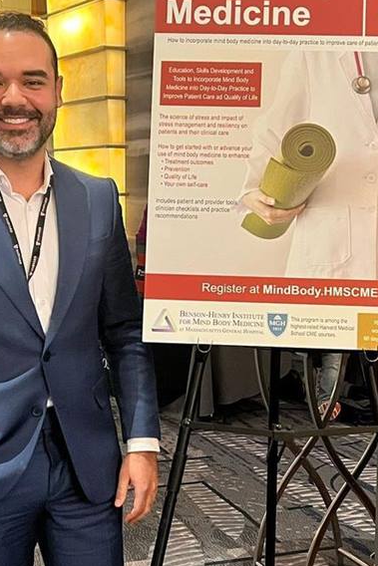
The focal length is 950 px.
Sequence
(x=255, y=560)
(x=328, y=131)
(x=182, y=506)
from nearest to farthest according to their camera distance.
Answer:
(x=328, y=131), (x=255, y=560), (x=182, y=506)

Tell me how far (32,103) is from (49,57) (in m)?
0.10

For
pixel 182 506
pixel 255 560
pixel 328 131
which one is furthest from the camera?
pixel 182 506

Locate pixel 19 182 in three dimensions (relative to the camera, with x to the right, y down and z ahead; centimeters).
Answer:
(-33, -19, 182)

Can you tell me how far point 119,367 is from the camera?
6.43ft

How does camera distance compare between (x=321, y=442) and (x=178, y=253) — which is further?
(x=321, y=442)

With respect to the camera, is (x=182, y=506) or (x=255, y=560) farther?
(x=182, y=506)

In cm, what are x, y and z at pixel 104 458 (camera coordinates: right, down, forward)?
(-16, 34, 184)

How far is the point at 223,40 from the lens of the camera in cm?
172

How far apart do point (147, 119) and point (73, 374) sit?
6.17 metres

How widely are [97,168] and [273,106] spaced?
259 inches

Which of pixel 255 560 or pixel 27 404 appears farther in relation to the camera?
pixel 255 560

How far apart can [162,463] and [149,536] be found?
3.48 feet

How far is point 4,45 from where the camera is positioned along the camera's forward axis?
1737 millimetres

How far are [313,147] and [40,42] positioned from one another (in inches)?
21.4

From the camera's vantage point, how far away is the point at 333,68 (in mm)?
1706

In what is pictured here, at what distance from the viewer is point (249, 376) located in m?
5.57

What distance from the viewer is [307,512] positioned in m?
4.03

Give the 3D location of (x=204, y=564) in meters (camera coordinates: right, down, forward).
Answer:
(0.06, 1.03, 3.45)

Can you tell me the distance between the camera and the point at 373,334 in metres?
1.71

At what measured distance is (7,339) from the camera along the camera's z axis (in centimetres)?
174

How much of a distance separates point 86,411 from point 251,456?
10.3 feet

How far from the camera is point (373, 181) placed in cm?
171
